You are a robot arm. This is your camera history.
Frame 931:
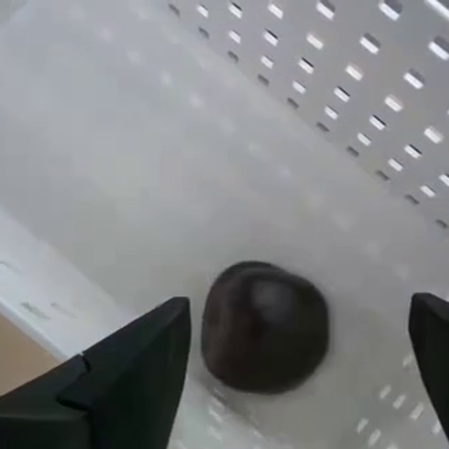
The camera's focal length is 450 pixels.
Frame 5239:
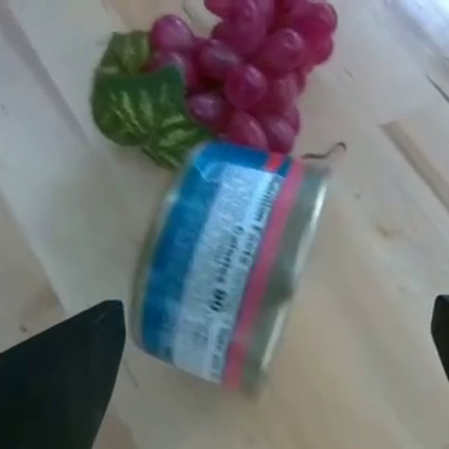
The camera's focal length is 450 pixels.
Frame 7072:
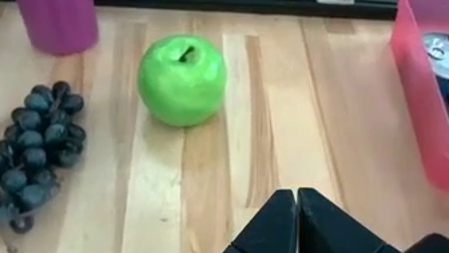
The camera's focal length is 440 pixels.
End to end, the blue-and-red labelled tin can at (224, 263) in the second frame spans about 7.0 centimeters.
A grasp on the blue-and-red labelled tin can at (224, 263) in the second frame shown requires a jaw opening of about 4.4 centimeters.
